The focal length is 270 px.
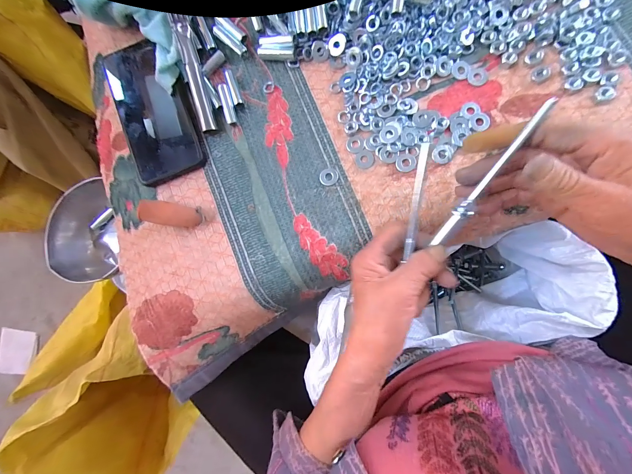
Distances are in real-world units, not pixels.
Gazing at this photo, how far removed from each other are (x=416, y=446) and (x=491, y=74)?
0.339m

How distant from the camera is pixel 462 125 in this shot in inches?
10.36

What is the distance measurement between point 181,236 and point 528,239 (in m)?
0.418

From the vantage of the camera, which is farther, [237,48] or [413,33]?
[237,48]

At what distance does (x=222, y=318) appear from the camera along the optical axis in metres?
0.294

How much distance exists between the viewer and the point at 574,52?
0.805 feet

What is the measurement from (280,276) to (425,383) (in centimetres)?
18.3

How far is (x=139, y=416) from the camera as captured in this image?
56.7 centimetres

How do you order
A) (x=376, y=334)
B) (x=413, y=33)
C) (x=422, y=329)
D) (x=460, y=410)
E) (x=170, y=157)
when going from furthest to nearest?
(x=422, y=329), (x=170, y=157), (x=413, y=33), (x=460, y=410), (x=376, y=334)

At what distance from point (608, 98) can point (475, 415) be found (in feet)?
0.976

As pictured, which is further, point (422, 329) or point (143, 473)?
point (143, 473)

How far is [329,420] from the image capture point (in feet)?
0.750

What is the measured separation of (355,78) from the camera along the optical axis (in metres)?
0.280

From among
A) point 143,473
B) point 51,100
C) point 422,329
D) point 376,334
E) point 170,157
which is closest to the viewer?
point 376,334

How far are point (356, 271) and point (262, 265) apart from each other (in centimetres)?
10.1

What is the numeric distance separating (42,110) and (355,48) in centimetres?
67.0

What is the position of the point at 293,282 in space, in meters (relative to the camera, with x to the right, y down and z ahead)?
(-0.024, 0.048, 0.282)

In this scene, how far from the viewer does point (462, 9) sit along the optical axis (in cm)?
26.2

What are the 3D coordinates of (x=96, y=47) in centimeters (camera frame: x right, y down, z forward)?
(-26.7, -23.0, 32.7)

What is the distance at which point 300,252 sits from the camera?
10.81 inches

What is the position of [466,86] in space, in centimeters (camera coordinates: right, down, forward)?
(15.1, -15.1, 26.9)

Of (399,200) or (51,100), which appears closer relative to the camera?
(399,200)

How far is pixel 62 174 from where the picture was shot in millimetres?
681
